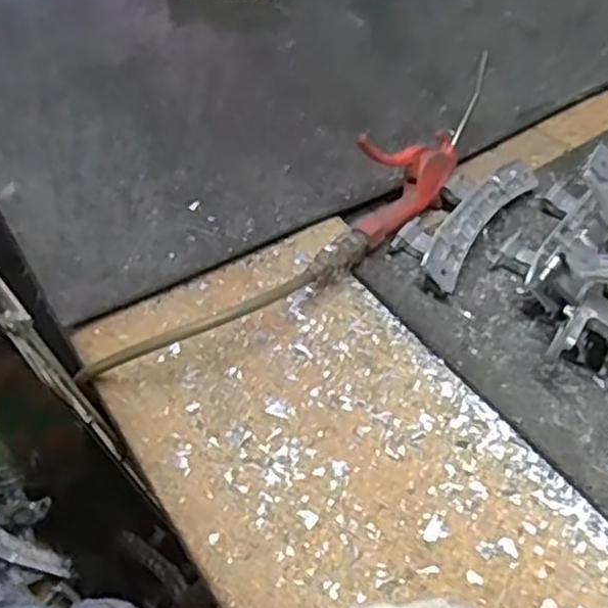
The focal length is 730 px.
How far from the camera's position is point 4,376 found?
1284 mm

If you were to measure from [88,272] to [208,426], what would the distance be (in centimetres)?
17.2

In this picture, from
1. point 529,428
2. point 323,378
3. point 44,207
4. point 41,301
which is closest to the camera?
point 529,428

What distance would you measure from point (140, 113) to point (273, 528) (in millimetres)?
453

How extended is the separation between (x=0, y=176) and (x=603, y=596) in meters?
0.576

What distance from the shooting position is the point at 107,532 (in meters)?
1.039

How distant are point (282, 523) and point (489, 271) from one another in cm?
25.3

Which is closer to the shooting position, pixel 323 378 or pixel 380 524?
pixel 380 524

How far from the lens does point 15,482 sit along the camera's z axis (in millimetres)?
1112

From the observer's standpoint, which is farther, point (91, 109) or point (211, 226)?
point (91, 109)

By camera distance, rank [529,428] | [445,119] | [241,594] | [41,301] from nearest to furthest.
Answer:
[241,594]
[529,428]
[41,301]
[445,119]

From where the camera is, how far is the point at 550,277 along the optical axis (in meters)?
0.487

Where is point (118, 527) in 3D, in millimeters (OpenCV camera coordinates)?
(-260, 313, 1037)

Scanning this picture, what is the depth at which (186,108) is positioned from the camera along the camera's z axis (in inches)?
28.21

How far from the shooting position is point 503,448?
44.0cm

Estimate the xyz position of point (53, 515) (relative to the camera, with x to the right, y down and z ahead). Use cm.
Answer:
(-36.2, 30.7, 107.9)

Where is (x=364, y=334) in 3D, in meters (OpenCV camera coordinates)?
(0.043, 0.022, 0.514)

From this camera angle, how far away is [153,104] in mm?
722

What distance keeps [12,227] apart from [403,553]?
1.343 feet

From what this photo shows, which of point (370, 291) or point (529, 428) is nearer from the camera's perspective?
point (529, 428)

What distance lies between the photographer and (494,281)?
0.543 metres

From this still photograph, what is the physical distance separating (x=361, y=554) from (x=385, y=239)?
0.247m

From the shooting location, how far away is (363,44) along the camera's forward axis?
2.593 feet
